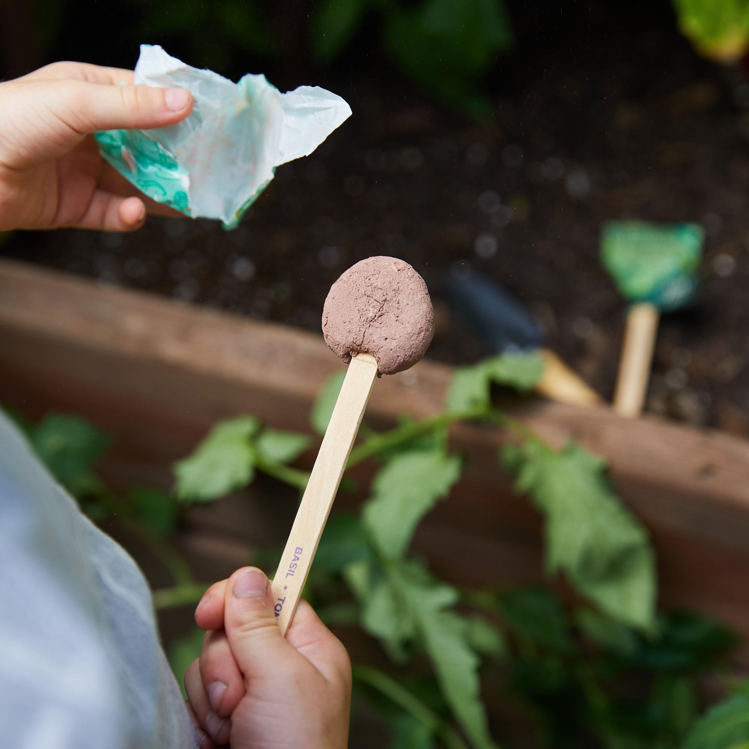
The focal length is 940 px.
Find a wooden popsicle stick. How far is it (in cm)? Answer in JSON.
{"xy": [322, 486], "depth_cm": 31.5}
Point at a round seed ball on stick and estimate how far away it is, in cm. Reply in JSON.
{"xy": [370, 349], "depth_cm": 32.0}
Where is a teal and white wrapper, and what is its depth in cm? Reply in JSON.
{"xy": [218, 138], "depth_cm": 36.8}
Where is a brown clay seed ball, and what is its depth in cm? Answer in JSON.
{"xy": [379, 314], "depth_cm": 31.9}
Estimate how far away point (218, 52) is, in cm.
37.5
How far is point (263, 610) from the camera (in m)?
0.333
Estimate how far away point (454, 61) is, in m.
0.451
